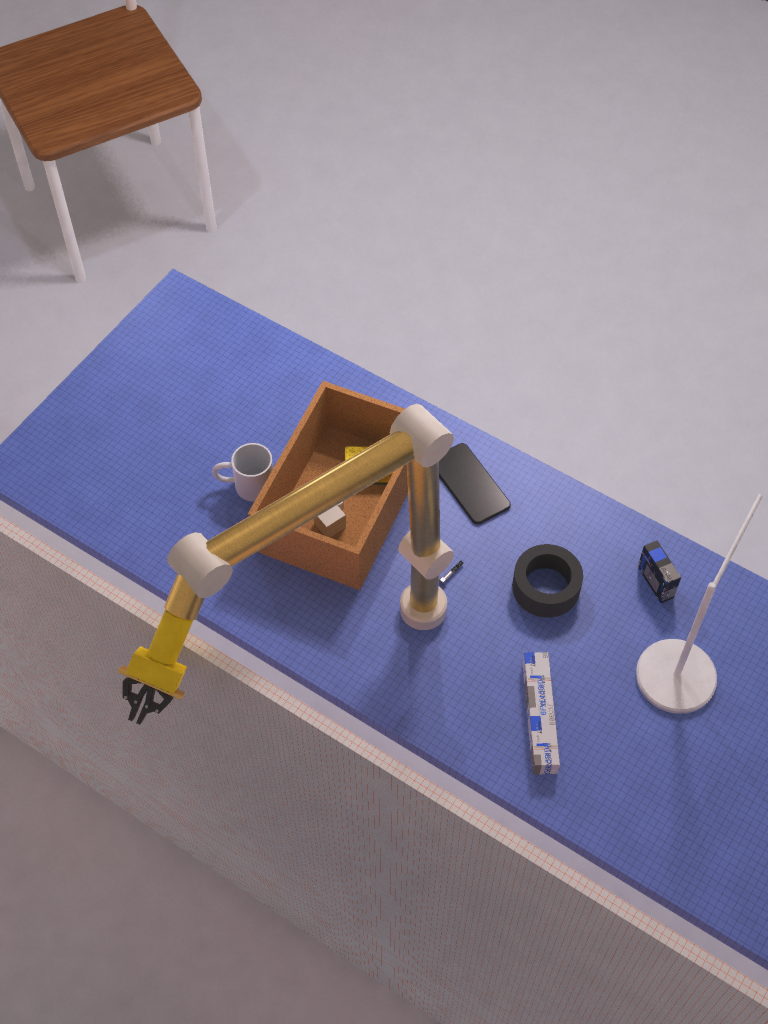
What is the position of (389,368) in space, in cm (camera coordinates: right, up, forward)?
(1.4, 36.4, 358.6)

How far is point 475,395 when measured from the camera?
3540 millimetres

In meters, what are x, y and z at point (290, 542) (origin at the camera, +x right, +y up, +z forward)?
(-0.156, -0.051, 2.353)

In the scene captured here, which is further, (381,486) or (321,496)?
(381,486)

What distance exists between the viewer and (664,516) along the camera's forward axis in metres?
3.348

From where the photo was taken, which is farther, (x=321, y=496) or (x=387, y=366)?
(x=387, y=366)

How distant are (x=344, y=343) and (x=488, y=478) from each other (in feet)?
4.004

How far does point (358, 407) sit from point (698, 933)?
127.4cm

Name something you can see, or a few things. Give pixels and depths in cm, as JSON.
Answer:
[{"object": "phone", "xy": [472, 484], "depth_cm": 249.6}, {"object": "box", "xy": [659, 571], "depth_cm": 233.2}]

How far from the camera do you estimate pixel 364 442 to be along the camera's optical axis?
255.1cm

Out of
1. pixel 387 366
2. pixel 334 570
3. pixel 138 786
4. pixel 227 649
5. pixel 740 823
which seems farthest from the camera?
pixel 387 366

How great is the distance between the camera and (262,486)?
245.4cm

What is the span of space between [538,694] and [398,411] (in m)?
0.550

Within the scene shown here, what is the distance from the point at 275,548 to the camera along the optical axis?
2393mm

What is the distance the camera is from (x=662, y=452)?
3.446 metres

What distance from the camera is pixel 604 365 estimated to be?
3.590 metres

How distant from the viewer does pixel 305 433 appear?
2451mm

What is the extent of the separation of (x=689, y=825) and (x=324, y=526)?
77.2 cm
